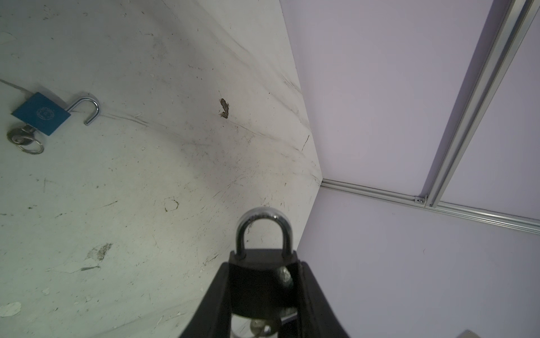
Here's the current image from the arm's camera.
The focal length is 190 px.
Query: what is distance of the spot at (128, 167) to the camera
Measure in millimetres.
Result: Approx. 225 millimetres.
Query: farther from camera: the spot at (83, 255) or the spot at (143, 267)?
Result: The spot at (143, 267).
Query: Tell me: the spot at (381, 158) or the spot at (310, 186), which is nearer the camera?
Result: The spot at (381, 158).
